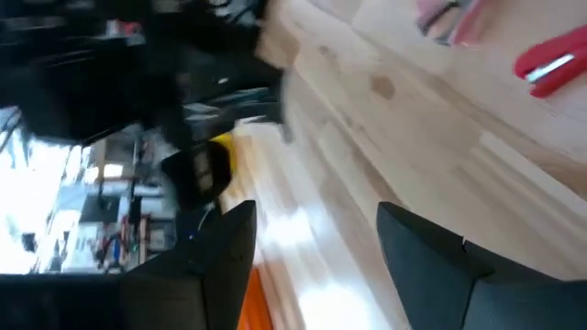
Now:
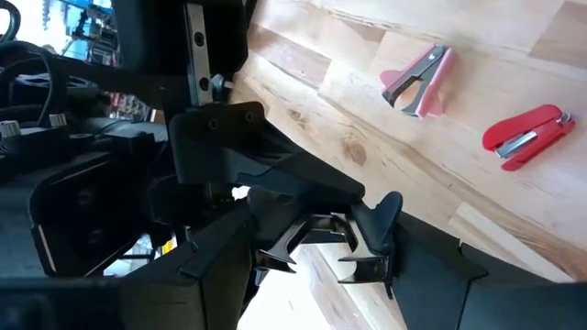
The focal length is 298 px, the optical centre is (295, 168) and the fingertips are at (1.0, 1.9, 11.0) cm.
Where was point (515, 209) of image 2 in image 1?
[538, 136]
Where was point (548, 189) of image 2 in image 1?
[576, 115]
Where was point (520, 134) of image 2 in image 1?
[555, 57]
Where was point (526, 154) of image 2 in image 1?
[560, 79]
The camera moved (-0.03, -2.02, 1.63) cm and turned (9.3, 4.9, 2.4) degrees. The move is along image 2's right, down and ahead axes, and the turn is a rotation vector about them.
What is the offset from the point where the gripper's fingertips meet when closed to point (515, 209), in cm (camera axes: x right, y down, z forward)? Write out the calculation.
Match in image 1: (538, 136)
Lens distortion: small
With the camera's turn undone = (538, 136) rotated by (-9.3, -4.9, -2.4) degrees = (496, 176)
Shift in y = 176 − 209 = -33 px
Pixels from centre = 176 − 168 = 8 px
Depth = (focal length × move down − pixels from centre × move ahead) ÷ shift = (298 × (-2.02) − 8 × 1.63) ÷ (-33) = (-601.96 − 13.04) ÷ (-33) = -615 ÷ (-33) = 18.6 cm
Right of the camera ≈ 13.9 cm
Down from the camera ≈ 2.6 cm
From the fingertips = (right, down, depth) − fingertips = (13.9, 2.6, 18.6) − (1.0, 1.9, 11.0) = (12.9, 0.7, 7.6) cm
If I closed now, would that point be between the fingertips? no
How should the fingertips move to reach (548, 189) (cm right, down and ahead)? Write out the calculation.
Match in image 1: (576, 115)
Lens distortion: small
With the camera's turn undone = (576, 115) rotated by (-9.3, -4.9, -2.4) degrees = (526, 156)
Shift in y = 156 − 189 = -33 px
Pixels from centre = 156 − 168 = -12 px
Depth = (focal length × move down − pixels from centre × move ahead) ÷ shift = (298 × (-2.02) − (-12) × 1.63) ÷ (-33) = (-601.96 − (-19.56)) ÷ (-33) = -582.4 ÷ (-33) = 17.6 cm
Right of the camera ≈ 15.1 cm
Down from the camera ≈ 1.3 cm
From the fingertips = (right, down, depth) − fingertips = (15.1, 1.3, 17.6) − (1.0, 1.9, 11.0) = (14.1, -0.6, 6.6) cm
If I closed now, would that point be between the fingertips? no
